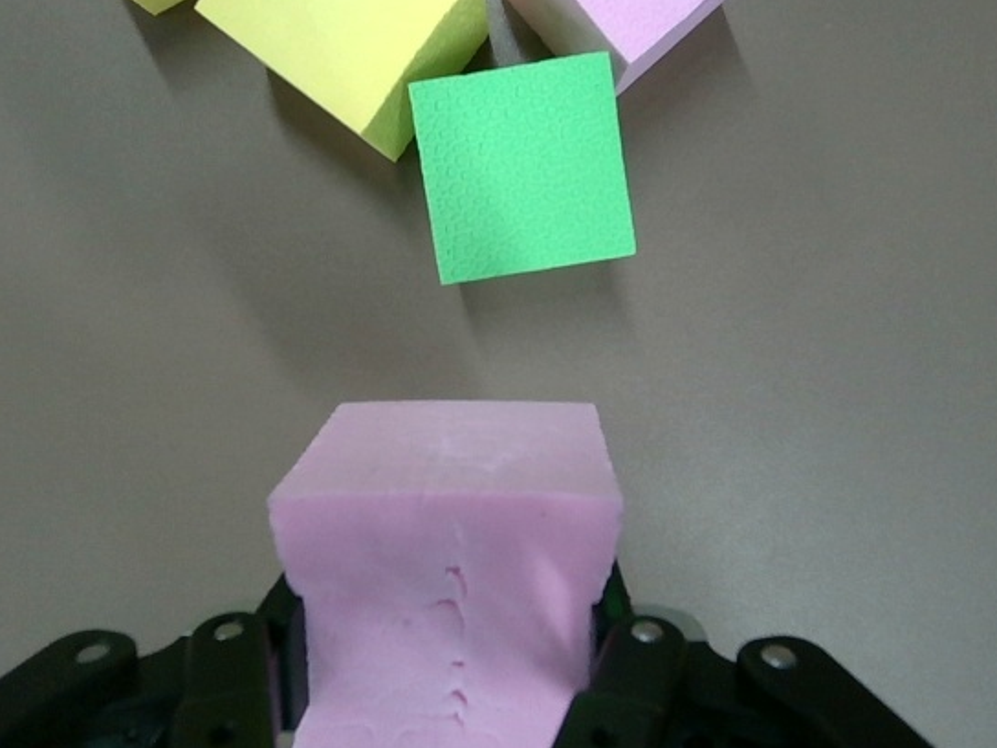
Query: Check whether the width of the green block at (519,142) is under 94 mm. Yes or no?
Result: yes
Query: The pink block at (446,532) or the green block at (519,142), which one's closer?
Result: the pink block
